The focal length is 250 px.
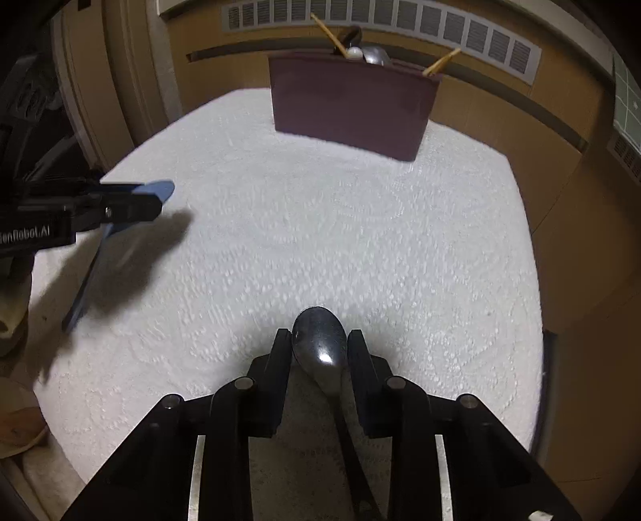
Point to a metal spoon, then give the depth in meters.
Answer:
(320, 349), 0.112 meters

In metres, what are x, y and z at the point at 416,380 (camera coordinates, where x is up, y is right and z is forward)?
(-0.060, 0.054, 0.119)

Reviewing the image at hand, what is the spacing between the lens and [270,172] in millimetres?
219

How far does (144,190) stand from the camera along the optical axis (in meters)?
0.136

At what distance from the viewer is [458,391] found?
11.4cm

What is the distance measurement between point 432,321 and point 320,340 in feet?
0.242

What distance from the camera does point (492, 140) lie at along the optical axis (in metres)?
0.301

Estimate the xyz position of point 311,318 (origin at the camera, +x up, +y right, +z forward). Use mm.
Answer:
(-25, -4, 128)

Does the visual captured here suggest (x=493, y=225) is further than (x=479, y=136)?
No

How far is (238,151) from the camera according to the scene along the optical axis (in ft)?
0.803

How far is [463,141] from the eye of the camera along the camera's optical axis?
0.299 metres

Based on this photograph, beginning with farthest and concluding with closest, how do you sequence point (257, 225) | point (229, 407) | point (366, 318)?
point (257, 225) → point (366, 318) → point (229, 407)

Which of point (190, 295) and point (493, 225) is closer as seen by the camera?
point (190, 295)

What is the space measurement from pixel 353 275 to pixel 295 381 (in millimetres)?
75

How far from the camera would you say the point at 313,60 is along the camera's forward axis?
179 millimetres

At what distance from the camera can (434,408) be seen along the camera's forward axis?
2.59 inches

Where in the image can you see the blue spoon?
(86,281)

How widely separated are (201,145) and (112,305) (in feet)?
0.729

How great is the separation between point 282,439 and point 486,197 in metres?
0.284
